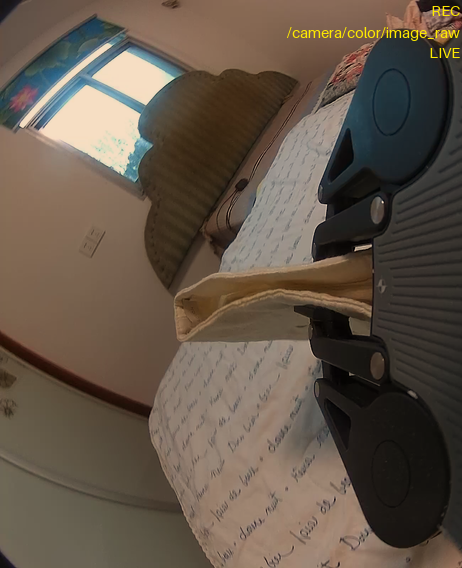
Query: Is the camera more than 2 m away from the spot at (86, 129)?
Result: no
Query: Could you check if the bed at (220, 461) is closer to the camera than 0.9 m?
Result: yes
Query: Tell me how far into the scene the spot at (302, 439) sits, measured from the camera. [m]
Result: roughly 0.306 m
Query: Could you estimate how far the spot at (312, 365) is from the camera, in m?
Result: roughly 0.369 m
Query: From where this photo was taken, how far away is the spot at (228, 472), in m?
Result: roughly 0.354 m
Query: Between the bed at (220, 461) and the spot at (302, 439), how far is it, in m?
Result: roughly 0.171 m
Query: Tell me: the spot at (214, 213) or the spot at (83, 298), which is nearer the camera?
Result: the spot at (83, 298)
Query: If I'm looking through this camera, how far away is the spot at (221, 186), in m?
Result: roughly 1.614 m
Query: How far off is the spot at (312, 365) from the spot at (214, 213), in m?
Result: roughly 1.299 m
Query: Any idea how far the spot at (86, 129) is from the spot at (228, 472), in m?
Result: roughly 1.898 m
